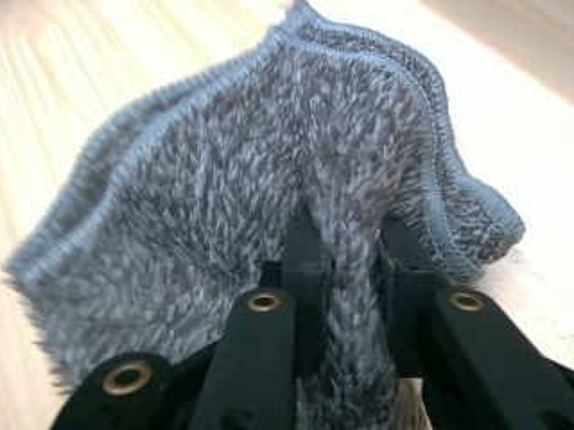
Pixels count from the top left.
### Where along the depth axis is the spot at pixel (431, 364), counting from the camera in mm? Roughly is fine. Just the number.
70

### What's the camera depth reading for the cloth at pixel (289, 162) in mm? Roughly is fine. Just the number.
101

### Is it the spot at pixel (339, 242) or the spot at pixel (503, 189) that's closer to the camera?
spot at pixel (339, 242)

### Say the depth of the spot at pixel (461, 151). Use mm. Roughly is fine. Just the number.
137

### depth of the spot at pixel (255, 208)
Use mm. Roughly is fine. Just the number.
96

### how about the spot at pixel (400, 348), is it farther than 30 mm from the camera
yes

### What distance is the spot at pixel (309, 196) from the camera at in mm? Roughly is fine. Just the number.
94

